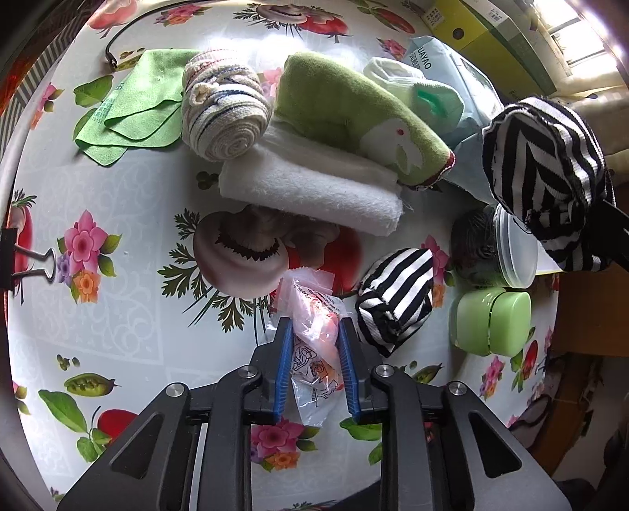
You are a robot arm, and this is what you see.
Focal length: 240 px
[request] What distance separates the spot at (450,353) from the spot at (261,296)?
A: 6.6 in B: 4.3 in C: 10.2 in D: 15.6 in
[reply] A
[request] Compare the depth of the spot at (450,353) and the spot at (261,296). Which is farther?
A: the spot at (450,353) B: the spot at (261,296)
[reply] A
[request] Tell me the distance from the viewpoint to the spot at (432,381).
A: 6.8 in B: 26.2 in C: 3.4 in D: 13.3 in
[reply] A
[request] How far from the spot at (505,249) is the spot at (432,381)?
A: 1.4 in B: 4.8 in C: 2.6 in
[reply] B
